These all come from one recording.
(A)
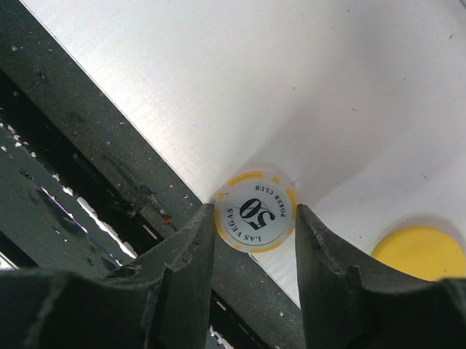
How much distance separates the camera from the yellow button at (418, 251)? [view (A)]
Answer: 5.8 inches
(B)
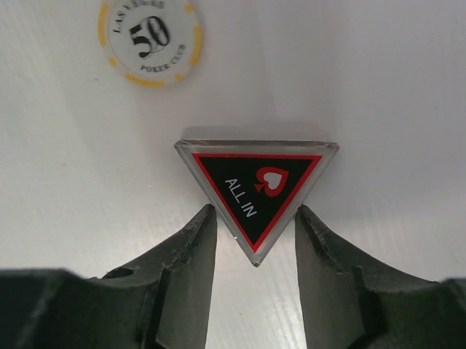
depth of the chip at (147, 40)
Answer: 5.2 inches
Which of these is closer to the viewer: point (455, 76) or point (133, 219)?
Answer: Point (455, 76)
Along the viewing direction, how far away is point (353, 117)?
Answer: 5.2 inches
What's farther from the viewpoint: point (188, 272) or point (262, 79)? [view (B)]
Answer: Point (262, 79)
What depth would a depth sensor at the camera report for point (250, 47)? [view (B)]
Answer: 5.1 inches
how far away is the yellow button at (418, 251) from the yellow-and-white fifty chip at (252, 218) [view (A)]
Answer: 3.3 inches
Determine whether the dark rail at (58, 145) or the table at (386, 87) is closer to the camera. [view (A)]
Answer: The table
